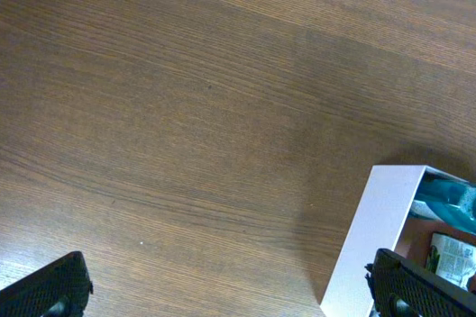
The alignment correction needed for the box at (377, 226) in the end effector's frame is 15.3 centimetres to the right and 12.4 centimetres down.
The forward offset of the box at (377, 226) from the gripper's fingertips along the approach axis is 17.6 centimetres.
